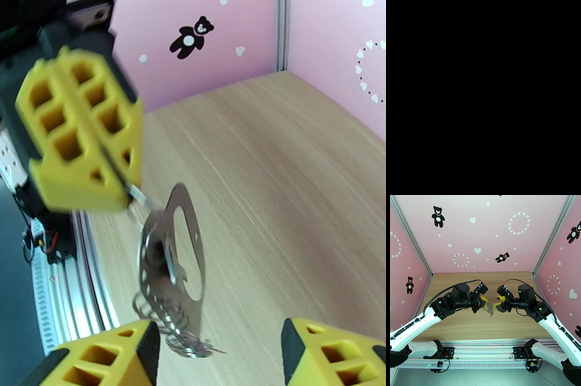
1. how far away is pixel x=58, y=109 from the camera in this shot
3.3 inches
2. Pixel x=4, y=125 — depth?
2.9 inches
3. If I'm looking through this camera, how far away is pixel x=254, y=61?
31.7 inches
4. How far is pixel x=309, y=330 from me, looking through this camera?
2.9 inches
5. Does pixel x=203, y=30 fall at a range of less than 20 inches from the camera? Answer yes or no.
No
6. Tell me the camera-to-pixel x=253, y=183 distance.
19.8 inches
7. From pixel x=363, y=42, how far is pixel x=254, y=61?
15.9 inches
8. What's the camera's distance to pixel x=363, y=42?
18.4 inches
